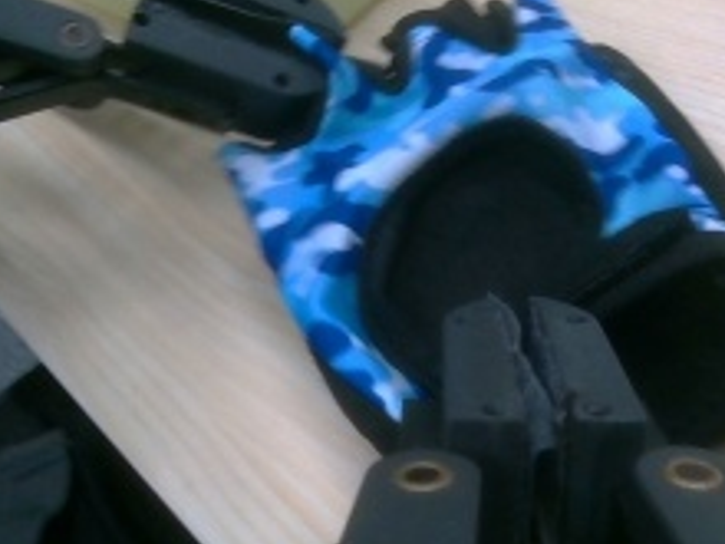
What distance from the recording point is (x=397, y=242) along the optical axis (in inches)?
4.74

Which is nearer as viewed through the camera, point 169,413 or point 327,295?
point 327,295

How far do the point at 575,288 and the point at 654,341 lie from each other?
0.01 meters

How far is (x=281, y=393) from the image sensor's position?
15.9 cm

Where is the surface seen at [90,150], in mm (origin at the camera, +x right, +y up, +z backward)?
(-86, 39, -244)

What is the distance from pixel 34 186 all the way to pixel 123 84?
0.11 meters

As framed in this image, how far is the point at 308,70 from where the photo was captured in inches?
5.94

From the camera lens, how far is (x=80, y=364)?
0.19 metres

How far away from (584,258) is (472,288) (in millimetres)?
19

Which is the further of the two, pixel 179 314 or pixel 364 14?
pixel 364 14

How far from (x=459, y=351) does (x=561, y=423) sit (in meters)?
0.02

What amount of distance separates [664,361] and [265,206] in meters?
0.08

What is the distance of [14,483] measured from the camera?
0.29 m

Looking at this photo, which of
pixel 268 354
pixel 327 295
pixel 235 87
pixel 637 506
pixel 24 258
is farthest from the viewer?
pixel 24 258

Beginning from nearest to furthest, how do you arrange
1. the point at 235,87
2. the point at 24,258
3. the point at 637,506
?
the point at 637,506
the point at 235,87
the point at 24,258

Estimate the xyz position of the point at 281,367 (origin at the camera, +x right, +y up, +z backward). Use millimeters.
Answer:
(-18, -22, -163)

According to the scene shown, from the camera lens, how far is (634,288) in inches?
4.02

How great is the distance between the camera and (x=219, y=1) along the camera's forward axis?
0.498 ft

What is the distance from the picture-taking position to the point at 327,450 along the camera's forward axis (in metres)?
0.15

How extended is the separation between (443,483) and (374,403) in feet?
0.11

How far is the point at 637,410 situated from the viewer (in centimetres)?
7.1

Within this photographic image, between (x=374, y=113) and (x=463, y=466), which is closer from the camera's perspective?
(x=463, y=466)

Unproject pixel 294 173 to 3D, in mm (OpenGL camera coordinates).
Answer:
(-13, 20, -151)
